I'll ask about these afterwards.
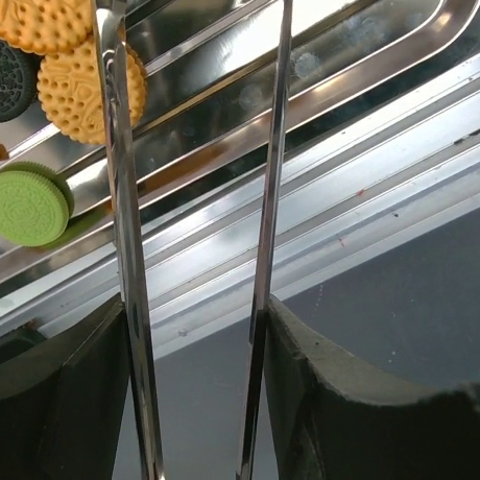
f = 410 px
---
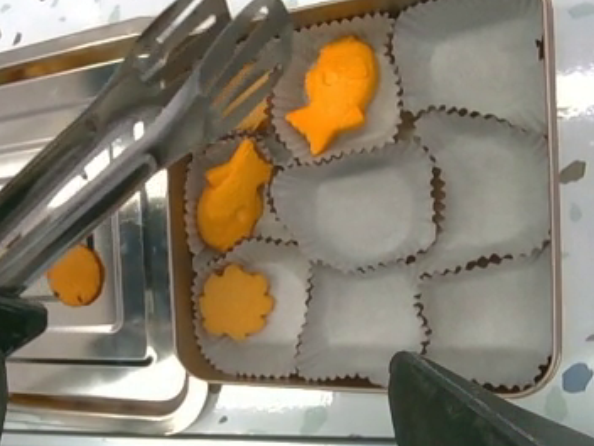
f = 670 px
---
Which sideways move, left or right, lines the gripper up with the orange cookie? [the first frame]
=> left
